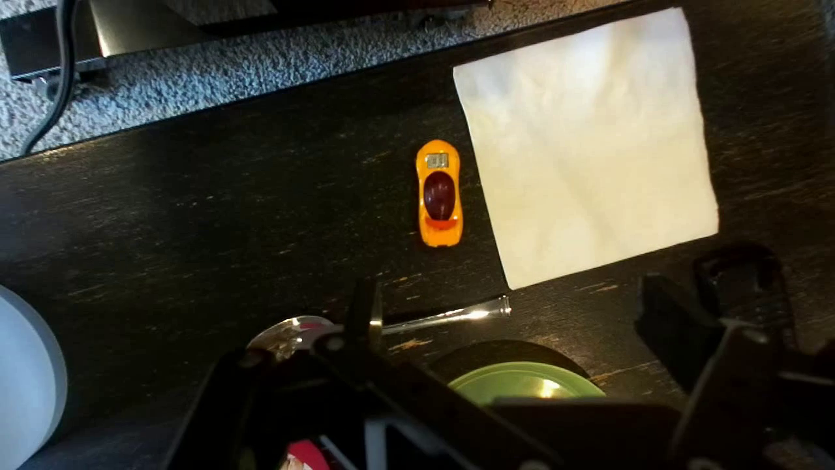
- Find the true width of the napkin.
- About 164mm.
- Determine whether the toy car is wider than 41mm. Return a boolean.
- False
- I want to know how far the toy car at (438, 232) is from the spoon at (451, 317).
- About 70mm.
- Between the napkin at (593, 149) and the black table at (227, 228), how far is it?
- About 270mm.
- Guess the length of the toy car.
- About 74mm.
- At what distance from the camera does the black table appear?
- About 346mm.
